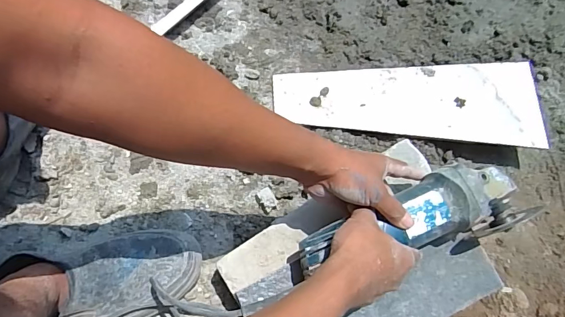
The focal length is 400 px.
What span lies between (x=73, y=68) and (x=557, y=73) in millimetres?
750

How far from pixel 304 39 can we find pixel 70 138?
0.386 meters

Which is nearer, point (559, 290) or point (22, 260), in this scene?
point (22, 260)

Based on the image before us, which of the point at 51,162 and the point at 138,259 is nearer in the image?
the point at 138,259

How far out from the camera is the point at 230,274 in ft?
1.545

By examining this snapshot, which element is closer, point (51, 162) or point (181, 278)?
point (181, 278)

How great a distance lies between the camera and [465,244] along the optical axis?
500 mm

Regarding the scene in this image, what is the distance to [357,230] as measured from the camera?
38.3 centimetres

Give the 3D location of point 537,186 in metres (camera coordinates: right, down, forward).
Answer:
(0.407, 0.044, 0.639)

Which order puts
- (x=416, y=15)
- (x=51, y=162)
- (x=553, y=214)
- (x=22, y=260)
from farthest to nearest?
(x=416, y=15), (x=553, y=214), (x=51, y=162), (x=22, y=260)

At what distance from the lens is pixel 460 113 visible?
602 millimetres

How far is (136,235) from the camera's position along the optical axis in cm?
50.3

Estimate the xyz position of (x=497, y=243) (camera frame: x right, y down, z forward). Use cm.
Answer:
(31.8, 12.5, 59.3)

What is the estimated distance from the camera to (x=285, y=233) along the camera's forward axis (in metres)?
0.490

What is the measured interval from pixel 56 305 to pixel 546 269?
0.662 metres

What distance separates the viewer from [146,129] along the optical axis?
270 mm

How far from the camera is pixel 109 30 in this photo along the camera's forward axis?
23.5 cm

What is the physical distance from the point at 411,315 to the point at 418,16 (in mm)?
492

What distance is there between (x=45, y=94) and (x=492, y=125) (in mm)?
580

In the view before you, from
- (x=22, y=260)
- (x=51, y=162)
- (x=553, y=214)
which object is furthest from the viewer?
(x=553, y=214)

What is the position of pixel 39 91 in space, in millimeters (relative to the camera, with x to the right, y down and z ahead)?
(-139, -38, 229)

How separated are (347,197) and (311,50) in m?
0.332

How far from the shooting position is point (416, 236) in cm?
43.1
